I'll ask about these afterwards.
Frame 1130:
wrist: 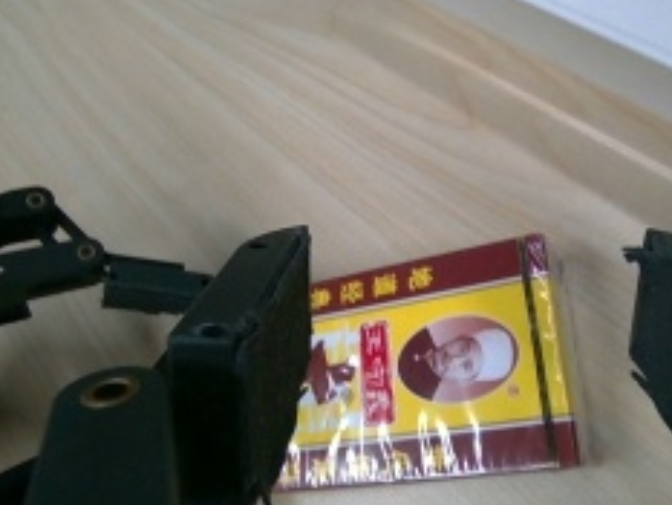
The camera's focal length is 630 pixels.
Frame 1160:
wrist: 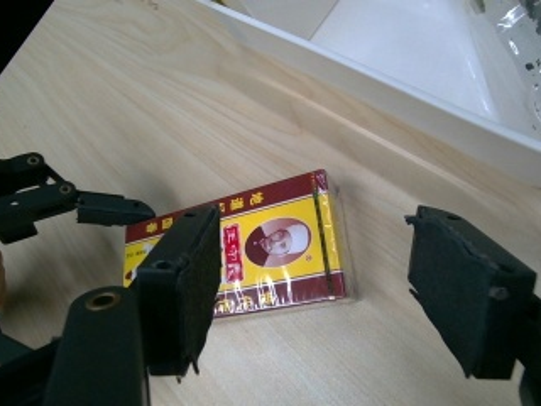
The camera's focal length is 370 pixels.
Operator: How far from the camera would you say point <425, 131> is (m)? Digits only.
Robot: 0.163
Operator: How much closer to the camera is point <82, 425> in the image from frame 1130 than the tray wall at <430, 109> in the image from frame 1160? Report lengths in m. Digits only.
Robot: 0.066
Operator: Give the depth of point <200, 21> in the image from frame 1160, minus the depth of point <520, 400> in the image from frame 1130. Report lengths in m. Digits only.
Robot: 0.123
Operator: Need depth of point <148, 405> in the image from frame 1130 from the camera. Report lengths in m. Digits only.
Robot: 0.067
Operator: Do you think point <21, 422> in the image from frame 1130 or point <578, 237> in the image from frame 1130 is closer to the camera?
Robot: point <578, 237> in the image from frame 1130
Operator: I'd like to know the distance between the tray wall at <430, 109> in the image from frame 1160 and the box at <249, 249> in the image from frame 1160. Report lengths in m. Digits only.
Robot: 0.098
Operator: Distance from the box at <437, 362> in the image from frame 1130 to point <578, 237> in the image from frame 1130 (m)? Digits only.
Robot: 0.057
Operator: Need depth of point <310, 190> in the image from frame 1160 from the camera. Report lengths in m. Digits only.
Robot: 0.169
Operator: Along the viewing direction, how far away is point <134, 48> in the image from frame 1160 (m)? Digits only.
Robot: 0.302
